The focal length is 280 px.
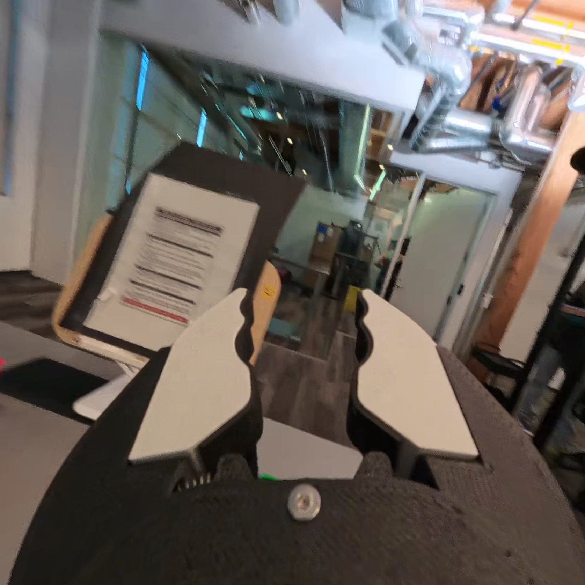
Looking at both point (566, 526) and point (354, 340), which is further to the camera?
point (354, 340)

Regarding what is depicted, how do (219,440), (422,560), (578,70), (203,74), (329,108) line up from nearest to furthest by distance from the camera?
(422,560) < (219,440) < (578,70) < (203,74) < (329,108)

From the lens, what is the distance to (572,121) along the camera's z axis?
7.251ft

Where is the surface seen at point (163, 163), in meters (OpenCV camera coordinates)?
(-0.252, -0.250, 0.587)

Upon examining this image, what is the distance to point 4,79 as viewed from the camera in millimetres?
2589

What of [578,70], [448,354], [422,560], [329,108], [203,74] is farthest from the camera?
[329,108]

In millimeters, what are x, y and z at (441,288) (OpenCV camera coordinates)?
(2169, -36, 3962)

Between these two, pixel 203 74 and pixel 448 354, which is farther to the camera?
pixel 203 74

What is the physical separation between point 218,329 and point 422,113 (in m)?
3.442

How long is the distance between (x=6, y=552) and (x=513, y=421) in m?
0.477

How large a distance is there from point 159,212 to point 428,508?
0.551 meters

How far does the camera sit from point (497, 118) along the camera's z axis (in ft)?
9.224

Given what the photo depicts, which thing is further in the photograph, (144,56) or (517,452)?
(144,56)

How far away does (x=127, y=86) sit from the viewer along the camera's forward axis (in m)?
3.702

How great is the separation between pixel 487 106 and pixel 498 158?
24.44 inches

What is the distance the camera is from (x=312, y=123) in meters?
4.224

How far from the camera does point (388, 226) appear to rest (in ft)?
14.638

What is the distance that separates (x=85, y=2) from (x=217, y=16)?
1.121 metres

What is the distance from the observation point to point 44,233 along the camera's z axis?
9.894ft

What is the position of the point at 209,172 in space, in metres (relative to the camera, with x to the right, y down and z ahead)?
(-0.163, -0.237, 0.585)

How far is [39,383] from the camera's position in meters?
0.540

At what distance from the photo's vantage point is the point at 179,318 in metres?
0.468

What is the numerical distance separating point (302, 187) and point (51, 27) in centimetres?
365.6
